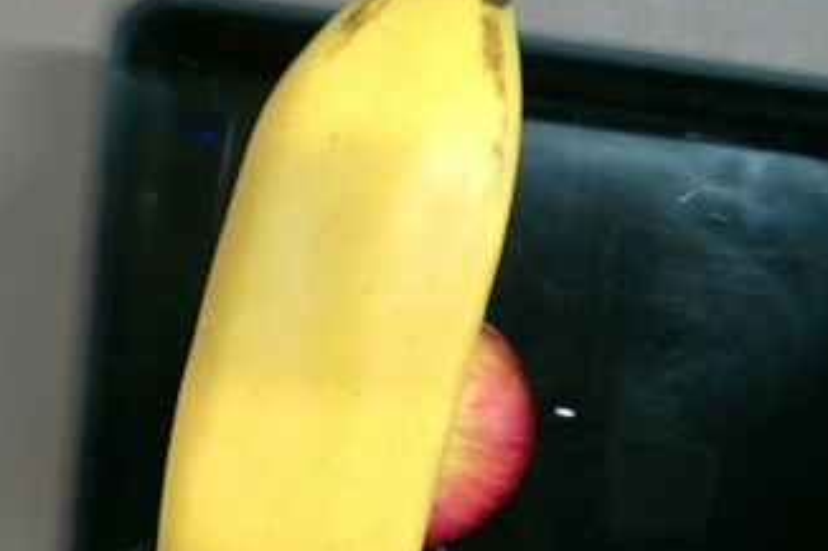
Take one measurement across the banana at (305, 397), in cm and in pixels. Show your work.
Physical size ≈ 3.5 cm
Opposite edges: (185, 372), (451, 428)
Apparent size = √((451 − 185)² + (428 − 372)²) = 272 px
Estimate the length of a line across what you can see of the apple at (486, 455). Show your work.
Physical size ≈ 5.2 cm
Opposite edges: (465, 531), (515, 357)
Apparent size = √((515 − 465)² + (531 − 357)²) = 181 px
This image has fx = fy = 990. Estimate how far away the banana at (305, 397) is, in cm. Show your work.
Distance from the camera = focal length × physical size ÷ apparent size = 990 × 3.5 ÷ 272 = 12.7 cm
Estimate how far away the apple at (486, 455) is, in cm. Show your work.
Distance from the camera = focal length × physical size ÷ apparent size = 990 × 5.2 ÷ 181 = 28.4 cm
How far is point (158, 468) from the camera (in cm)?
33.0
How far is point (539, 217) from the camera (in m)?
0.338
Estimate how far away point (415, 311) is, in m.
0.120
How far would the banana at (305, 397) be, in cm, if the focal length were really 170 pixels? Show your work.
Distance from the camera = focal length × physical size ÷ apparent size = 170 × 3.5 ÷ 272 = 2.2 cm
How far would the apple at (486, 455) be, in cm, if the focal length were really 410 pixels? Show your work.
Distance from the camera = focal length × physical size ÷ apparent size = 410 × 5.2 ÷ 181 = 11.8 cm
